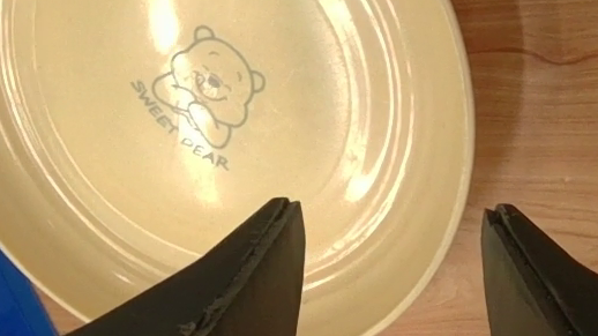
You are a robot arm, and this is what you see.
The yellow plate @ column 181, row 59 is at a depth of 25.7 cm.
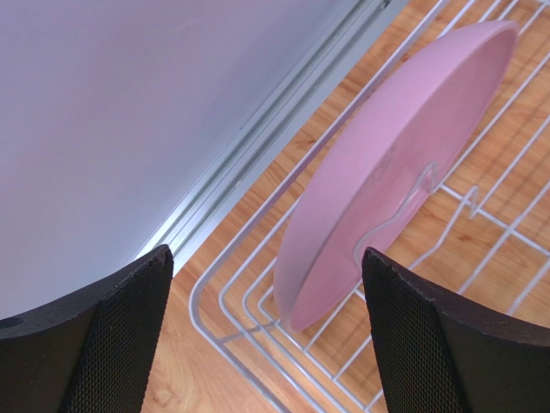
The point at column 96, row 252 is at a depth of 36.2 cm.
